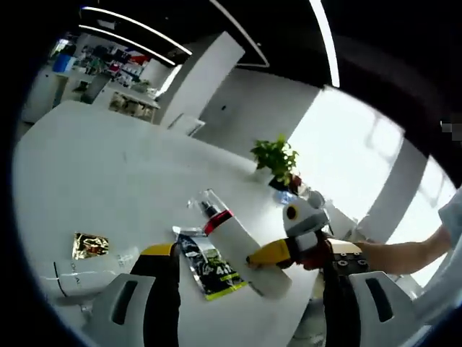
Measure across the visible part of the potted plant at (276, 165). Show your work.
Actual size ≈ 29.7 cm
Endpoints: (271, 142), (281, 182)
Size in pixels = √((281 − 271)² + (182 − 142)²) = 41 px
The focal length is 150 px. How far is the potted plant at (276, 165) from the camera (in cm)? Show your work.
Depth = focal length × actual size ÷ size in pixels = 150 × 29.7 ÷ 41 = 108.7 cm
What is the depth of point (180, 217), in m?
0.32
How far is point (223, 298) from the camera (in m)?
0.19
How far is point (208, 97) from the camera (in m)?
2.51
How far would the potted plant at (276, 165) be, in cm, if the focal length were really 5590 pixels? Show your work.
Depth = focal length × actual size ÷ size in pixels = 5590 × 29.7 ÷ 41 = 4049.3 cm
